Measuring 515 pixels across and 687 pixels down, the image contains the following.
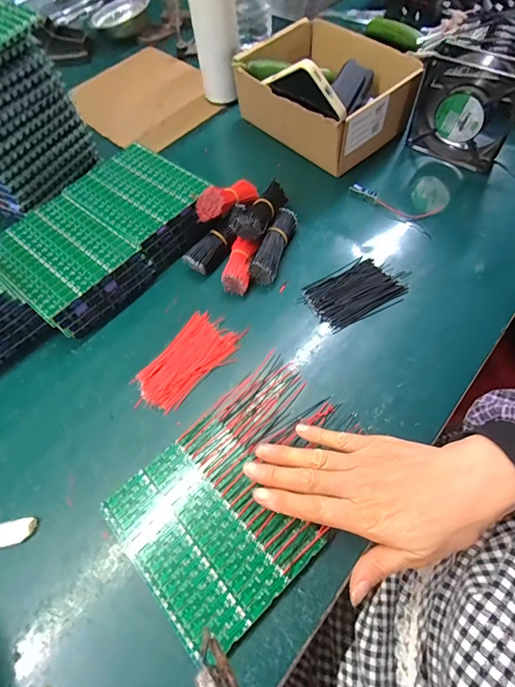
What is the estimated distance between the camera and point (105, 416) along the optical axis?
38.6cm

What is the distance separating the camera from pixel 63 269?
419 mm

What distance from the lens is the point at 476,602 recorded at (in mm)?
258

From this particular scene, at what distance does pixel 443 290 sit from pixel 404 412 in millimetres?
158

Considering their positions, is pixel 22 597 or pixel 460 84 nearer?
pixel 22 597

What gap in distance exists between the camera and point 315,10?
757mm

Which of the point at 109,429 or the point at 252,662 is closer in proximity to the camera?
the point at 252,662

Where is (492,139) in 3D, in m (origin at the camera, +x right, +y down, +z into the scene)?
(0.340, -0.294, 0.556)

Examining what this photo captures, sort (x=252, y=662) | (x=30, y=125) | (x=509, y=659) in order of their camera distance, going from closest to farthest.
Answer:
1. (x=509, y=659)
2. (x=252, y=662)
3. (x=30, y=125)

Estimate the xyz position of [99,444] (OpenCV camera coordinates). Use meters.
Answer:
(-0.152, 0.097, 0.371)

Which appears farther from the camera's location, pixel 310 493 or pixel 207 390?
pixel 207 390

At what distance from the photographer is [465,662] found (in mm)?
245

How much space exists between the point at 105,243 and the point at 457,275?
0.405m

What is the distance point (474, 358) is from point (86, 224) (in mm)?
452

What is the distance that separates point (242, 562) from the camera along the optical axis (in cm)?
30.3

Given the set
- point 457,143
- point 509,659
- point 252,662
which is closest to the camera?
point 509,659

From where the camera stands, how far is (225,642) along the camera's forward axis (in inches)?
10.86

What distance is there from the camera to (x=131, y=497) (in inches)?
13.11

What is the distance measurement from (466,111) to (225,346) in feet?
1.380

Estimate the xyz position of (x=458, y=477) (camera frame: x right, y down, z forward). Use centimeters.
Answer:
(14.1, 9.4, 27.0)

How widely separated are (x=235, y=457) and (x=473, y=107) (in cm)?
49.8

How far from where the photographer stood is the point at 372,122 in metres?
0.504

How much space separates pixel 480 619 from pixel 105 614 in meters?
0.271
